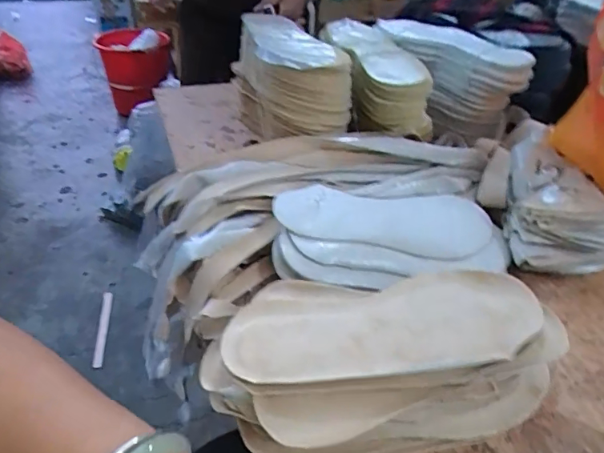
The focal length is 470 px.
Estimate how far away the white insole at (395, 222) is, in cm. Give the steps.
Edges: (272, 212), (492, 230)
Real span ≈ 22.9 cm
Apparent span = √((492 − 272)² + (230 − 212)²) = 221 px
Distance = focal length × real span / apparent span = 470 × 22.9 / 221 = 48.7 cm
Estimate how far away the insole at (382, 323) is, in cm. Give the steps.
Edges: (222, 335), (544, 319)
Real span ≈ 24.3 cm
Apparent span = √((544 − 222)² + (335 − 319)²) = 322 px
Distance = focal length × real span / apparent span = 470 × 24.3 / 322 = 35.5 cm
